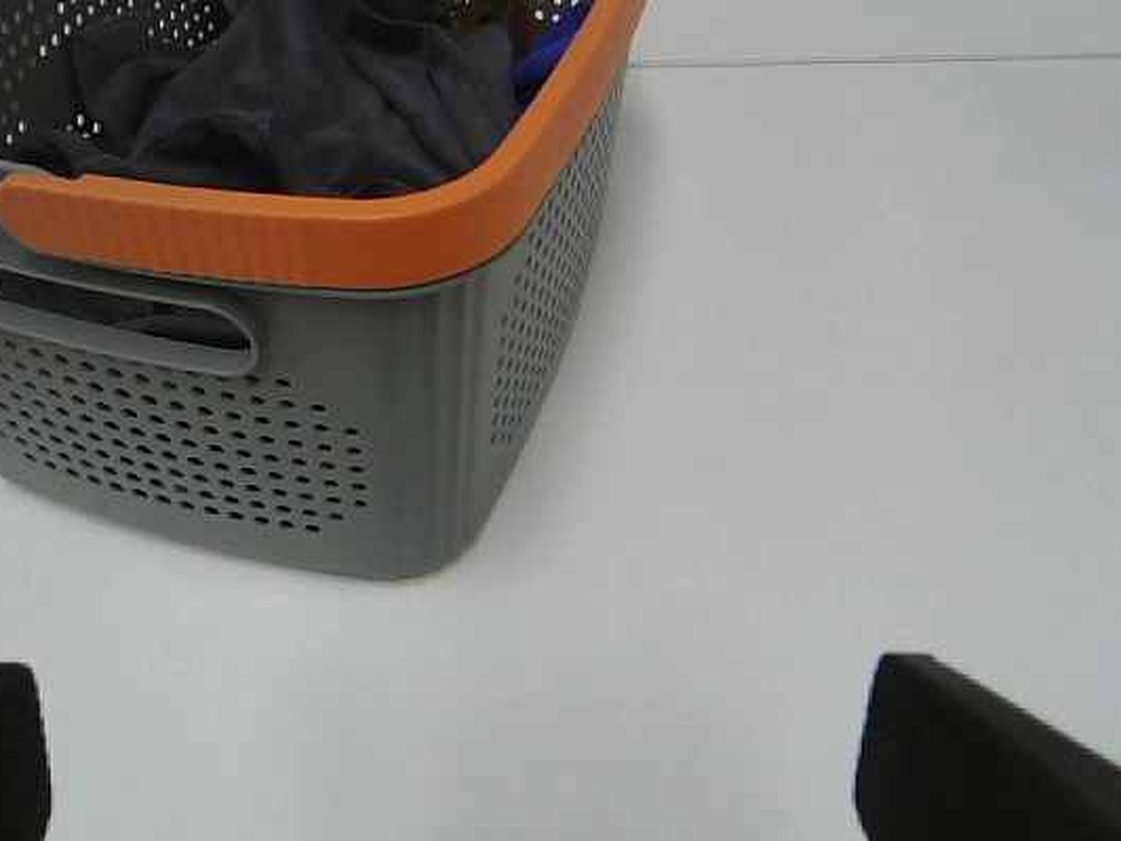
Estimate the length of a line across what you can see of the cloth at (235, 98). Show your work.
Actual span: about 20.9 cm
Endpoints: (81, 98), (513, 98)
Apparent span = 513 - 81 = 432 px
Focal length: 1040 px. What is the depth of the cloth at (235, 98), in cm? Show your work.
Distance from the camera = focal length * actual span / apparent span = 1040 * 20.9 / 432 = 50.3 cm
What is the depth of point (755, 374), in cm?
50.5
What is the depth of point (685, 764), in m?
0.38
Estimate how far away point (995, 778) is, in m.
0.10
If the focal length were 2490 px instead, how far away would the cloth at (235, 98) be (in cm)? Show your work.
Distance from the camera = focal length * actual span / apparent span = 2490 * 20.9 / 432 = 120.5 cm
